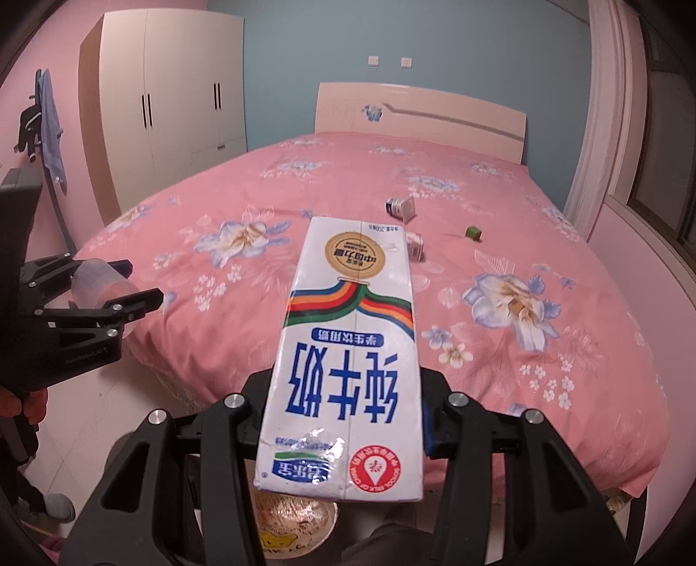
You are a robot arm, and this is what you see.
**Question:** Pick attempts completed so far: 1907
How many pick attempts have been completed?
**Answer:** 1907 pick attempts have been completed so far.

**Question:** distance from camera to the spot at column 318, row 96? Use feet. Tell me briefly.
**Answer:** Its depth is about 6.4 ft.

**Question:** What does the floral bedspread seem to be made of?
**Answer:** fabric

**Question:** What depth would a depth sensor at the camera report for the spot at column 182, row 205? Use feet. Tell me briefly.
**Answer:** About 2.6 ft.

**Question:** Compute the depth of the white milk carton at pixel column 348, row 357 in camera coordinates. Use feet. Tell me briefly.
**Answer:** About 0.3 ft.

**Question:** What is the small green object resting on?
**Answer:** on the bed

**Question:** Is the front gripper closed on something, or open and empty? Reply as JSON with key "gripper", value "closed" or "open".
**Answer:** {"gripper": "closed"}

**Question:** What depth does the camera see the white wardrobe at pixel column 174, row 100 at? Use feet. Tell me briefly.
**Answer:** 4.7 ft, roughly.

